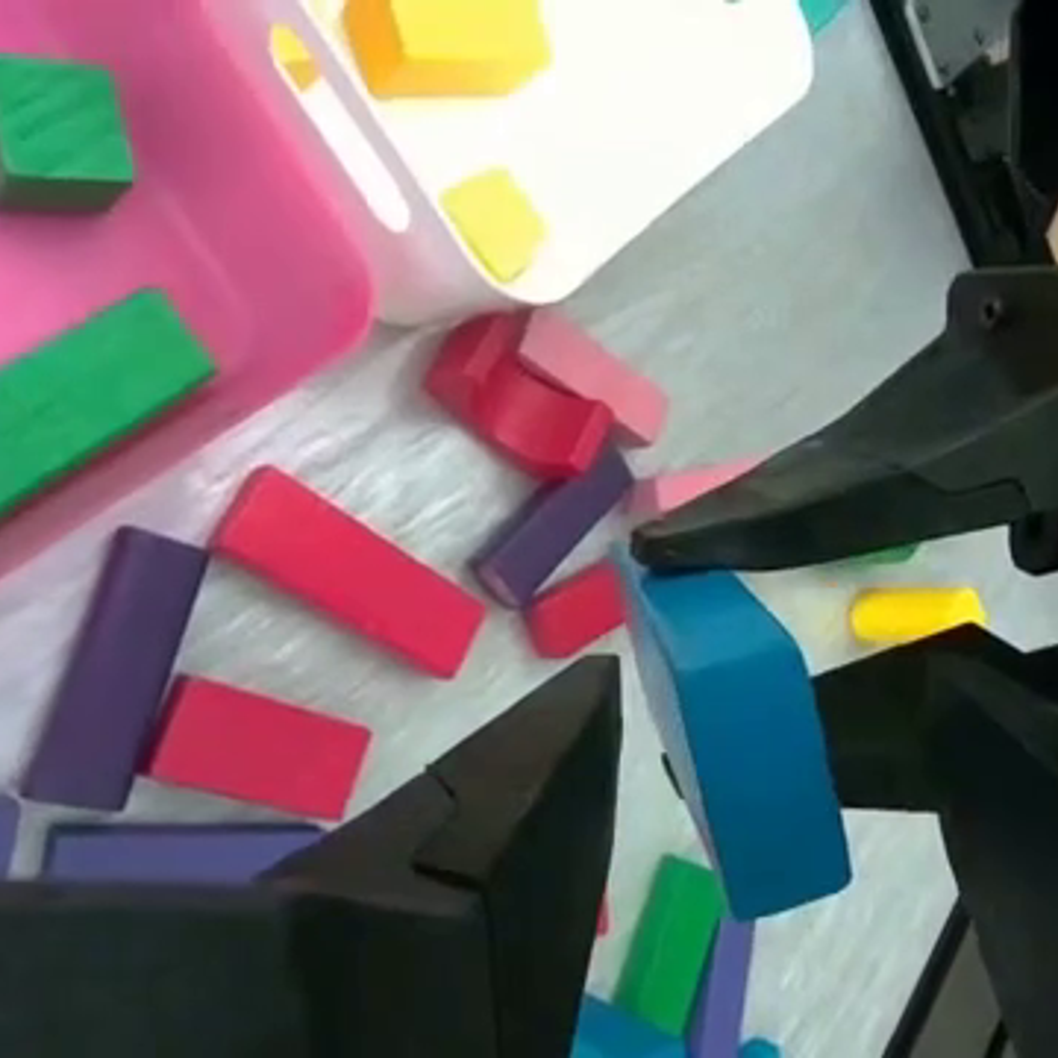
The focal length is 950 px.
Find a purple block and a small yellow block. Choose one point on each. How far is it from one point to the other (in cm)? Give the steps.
Purple block: pixel (110, 695), depth ≈ 25.7 cm
Small yellow block: pixel (495, 218), depth ≈ 32.5 cm
Offset in the image plane ≈ 17.8 cm
Depth offset = 32.5 − 25.7 = 6.8 cm
Total distance = √(offset in the image plane² + depth offset²) = √(17.8² + 6.8²) = 19.1 cm
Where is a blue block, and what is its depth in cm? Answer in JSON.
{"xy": [718, 656], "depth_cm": 10.2}
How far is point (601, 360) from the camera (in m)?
0.378
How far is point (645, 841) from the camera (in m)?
0.403
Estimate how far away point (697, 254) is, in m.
0.438
